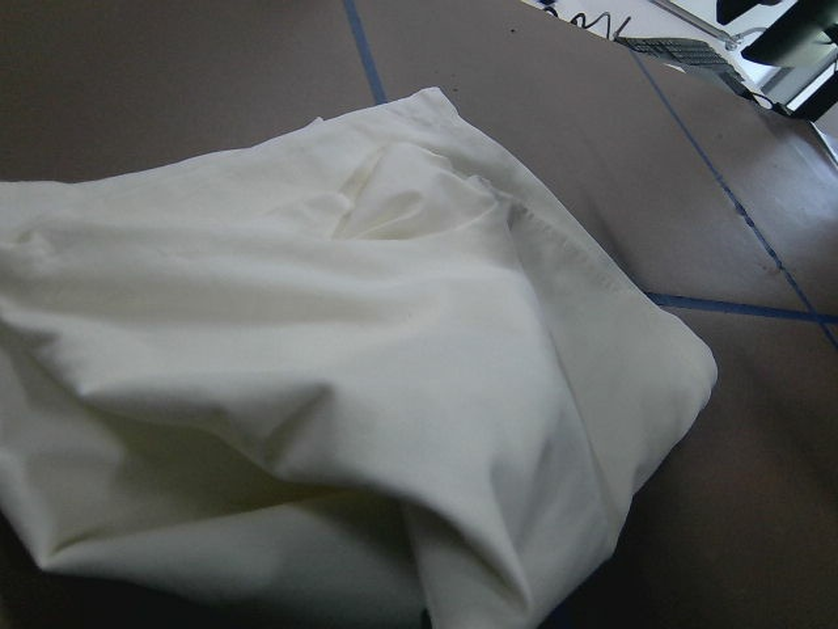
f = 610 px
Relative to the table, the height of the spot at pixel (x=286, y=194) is 1.6 cm.
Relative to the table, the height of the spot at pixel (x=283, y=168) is 1.6 cm.
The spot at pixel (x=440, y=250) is 2.5 cm above the table.
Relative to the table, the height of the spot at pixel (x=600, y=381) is 0.0 cm.
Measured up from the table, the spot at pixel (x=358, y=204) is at 1.7 cm.
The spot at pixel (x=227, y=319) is 3.0 cm above the table.
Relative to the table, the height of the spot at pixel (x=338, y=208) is 1.7 cm.
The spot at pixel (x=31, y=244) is 2.9 cm above the table.
